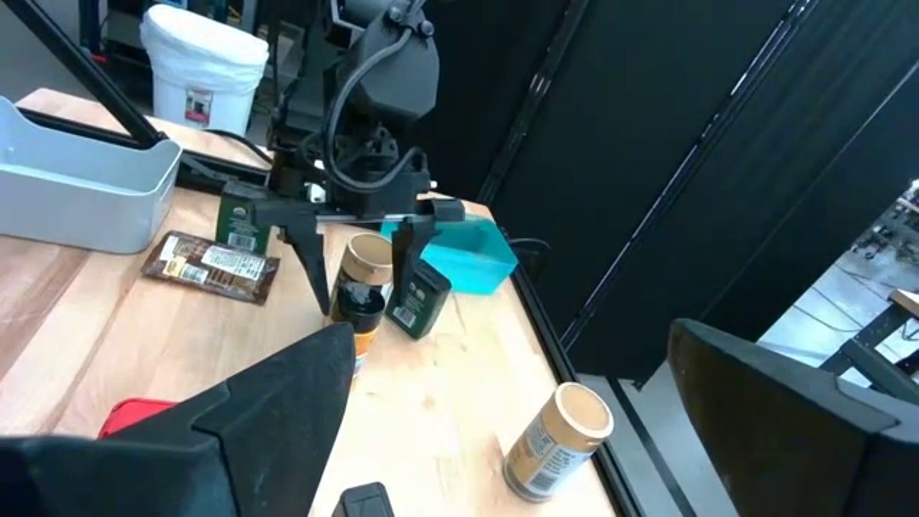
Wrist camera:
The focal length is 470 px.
**Question:** how long is the thing, the tan cylinder near <560, 440>
Tell me briefly.
**Answer:** I'd guess 12.1 cm.

**Question:** Determine the physical width of the tan cylinder near <560, 440>. Tell me briefly.
**Answer:** I'd put it at 5.4 cm.

**Question:** How much distance separates the camera from the teal bin? Tell me briefly.
**Answer:** Maybe 65.3 cm.

**Question:** What's the depth to the black lid near <362, 302>? Tell me briefly.
**Answer:** Somewhere near 40.4 cm.

